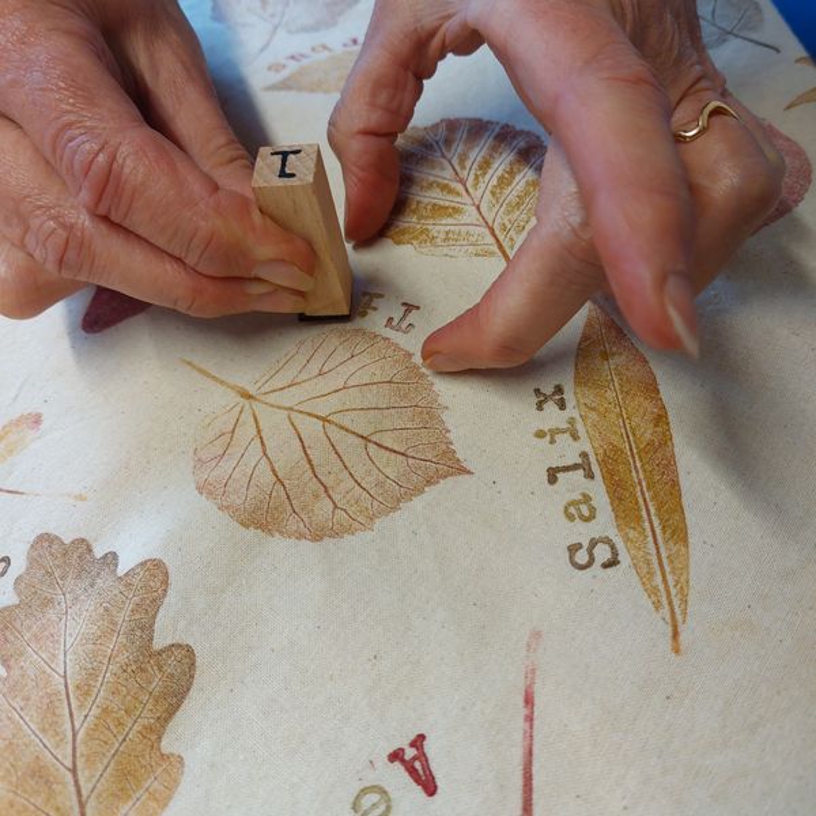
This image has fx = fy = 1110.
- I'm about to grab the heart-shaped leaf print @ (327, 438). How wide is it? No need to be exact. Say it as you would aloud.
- six centimetres
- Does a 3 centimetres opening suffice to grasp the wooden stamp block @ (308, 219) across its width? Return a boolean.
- true
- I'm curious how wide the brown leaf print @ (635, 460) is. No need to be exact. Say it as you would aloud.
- two centimetres
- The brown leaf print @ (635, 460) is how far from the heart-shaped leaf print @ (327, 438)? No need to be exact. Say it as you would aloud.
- eight centimetres
